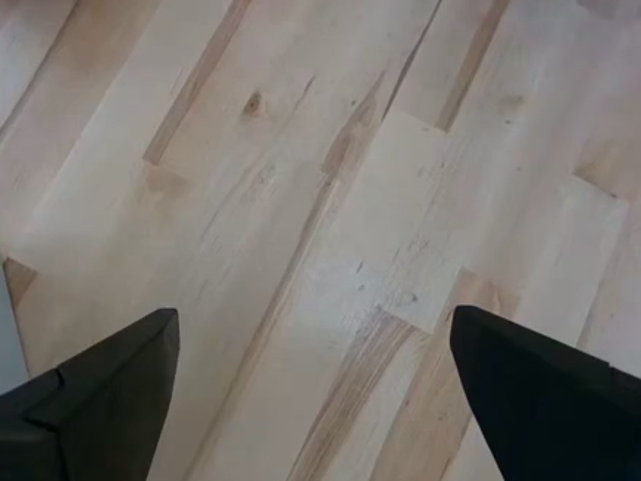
Determine the distance from the surface at (x=0, y=112) to the surface at (x=403, y=169). [inches] No need to be exact.
11 inches.

Determine the distance from the surface at (x=568, y=296) to the surface at (x=635, y=31). [inches] No need to be exact.
8 inches.

Determine the distance from the surface at (x=356, y=144) to the surface at (x=260, y=437). [inches] No need to be exact.
8 inches.

Is the surface at (x=83, y=47) nearer the camera than the surface at (x=635, y=31) is?
Yes.

